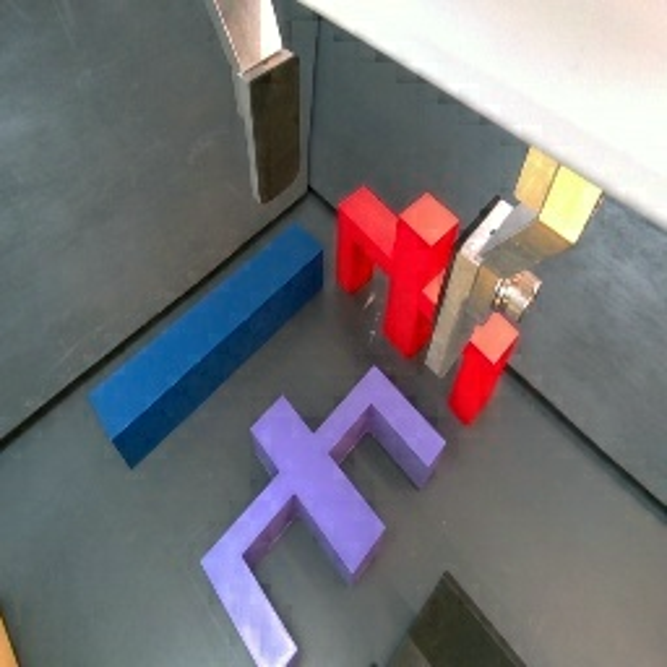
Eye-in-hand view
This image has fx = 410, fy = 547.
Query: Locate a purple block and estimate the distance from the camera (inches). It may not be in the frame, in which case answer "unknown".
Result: 326,488, 10 inches
